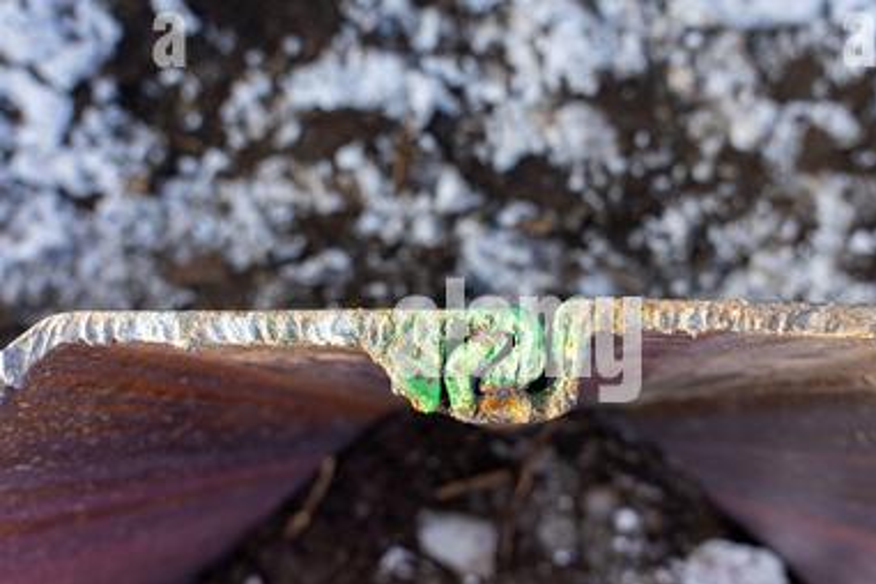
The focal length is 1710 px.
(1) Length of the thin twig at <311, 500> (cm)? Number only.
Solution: 6.1
